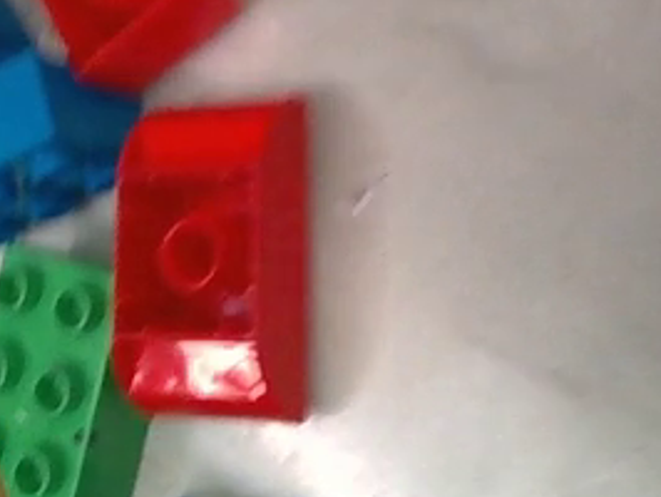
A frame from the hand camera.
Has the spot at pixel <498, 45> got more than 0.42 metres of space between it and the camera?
no
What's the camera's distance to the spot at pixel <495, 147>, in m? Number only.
0.180
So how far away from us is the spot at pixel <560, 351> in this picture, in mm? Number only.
174
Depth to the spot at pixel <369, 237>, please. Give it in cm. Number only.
19.1
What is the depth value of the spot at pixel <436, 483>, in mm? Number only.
183
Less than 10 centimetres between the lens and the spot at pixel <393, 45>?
no
